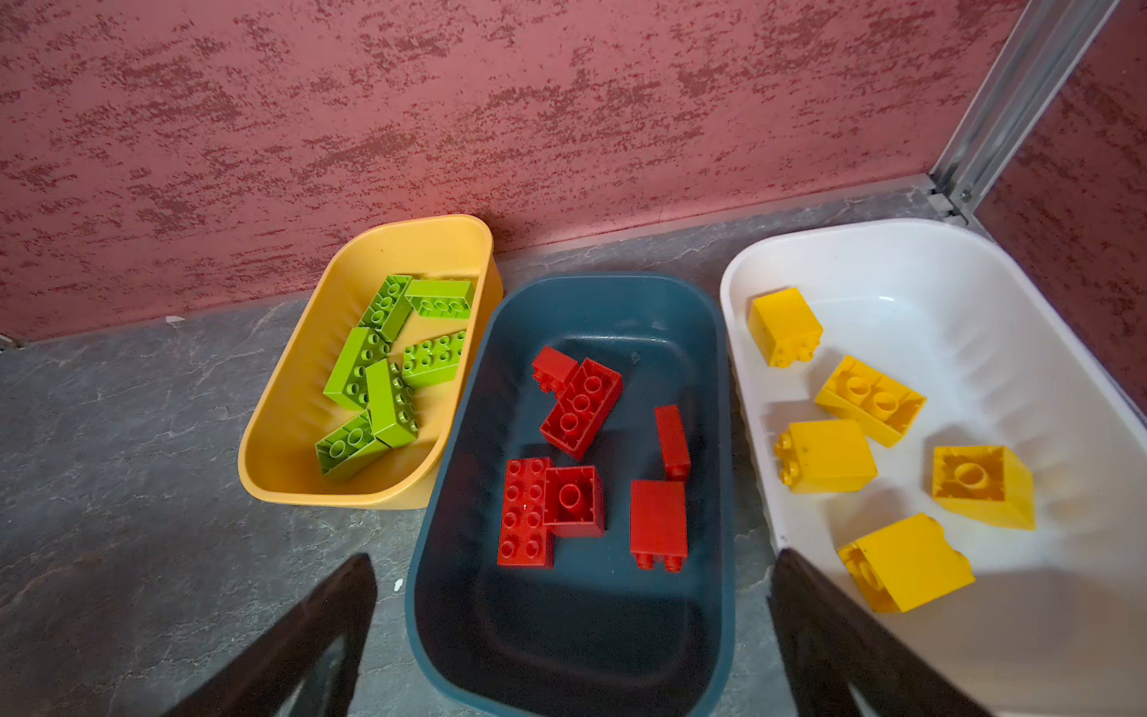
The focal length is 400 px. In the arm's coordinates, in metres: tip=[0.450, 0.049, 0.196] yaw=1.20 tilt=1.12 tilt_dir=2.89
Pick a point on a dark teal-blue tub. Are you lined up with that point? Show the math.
Dark teal-blue tub: pixel (591, 636)
Spot straight below the gripper: (636, 629)
Gap right in the image ≈ -0.026 m
Gap up in the image ≈ -0.003 m
Image right, in the arm's axes = (cos(yaw), sin(yaw)) = (cos(1.20), sin(1.20)) = (0.362, 0.932)
Image up, in the arm's axes = (-sin(yaw), cos(yaw)) = (-0.932, 0.362)
Move = gap right × image right + gap up × image up = -0.026 × (0.362, 0.932) + (-0.003) × (-0.932, 0.362) = (-0.007, -0.025) m
Target = tip + move = (0.450, 0.049) + (-0.007, -0.025) = (0.443, 0.024) m
Length of the move = √((-0.007)² + (-0.025)²) = 0.026 m
Lined up (within 0.02 m)? 0.026 ≥ 0.02, so no
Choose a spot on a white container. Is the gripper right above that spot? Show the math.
White container: pixel (922, 300)
Spot straight below the gripper: (636, 629)
Gap right in the image ≈ 0.225 m
Gap up in the image ≈ 0.180 m
Image right, in the arm's axes = (cos(yaw), sin(yaw)) = (cos(1.20), sin(1.20)) = (0.362, 0.932)
Image up, in the arm's axes = (-sin(yaw), cos(yaw)) = (-0.932, 0.362)
Move = gap right × image right + gap up × image up = 0.225 × (0.362, 0.932) + 0.180 × (-0.932, 0.362) = (-0.086, 0.275) m
Target = tip + move = (0.450, 0.049) + (-0.086, 0.275) = (0.364, 0.324) m
Length of the move = √((-0.086)² + 0.275²) = 0.288 m
Lined up (within 0.02 m)? 0.288 ≥ 0.02, so no
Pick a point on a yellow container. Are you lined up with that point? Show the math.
Yellow container: pixel (444, 247)
Spot straight below the gripper: (636, 629)
Gap right in the image ≈ -0.150 m
Gap up in the image ≈ 0.296 m
Image right, in the arm's axes = (cos(yaw), sin(yaw)) = (cos(1.20), sin(1.20)) = (0.362, 0.932)
Image up, in the arm's axes = (-sin(yaw), cos(yaw)) = (-0.932, 0.362)
Move = gap right × image right + gap up × image up = -0.150 × (0.362, 0.932) + 0.296 × (-0.932, 0.362) = (-0.330, -0.033) m
Target = tip + move = (0.450, 0.049) + (-0.330, -0.033) = (0.120, 0.016) m
Length of the move = √((-0.330)² + (-0.033)²) = 0.332 m
Lined up (within 0.02 m)? 0.332 ≥ 0.02, so no
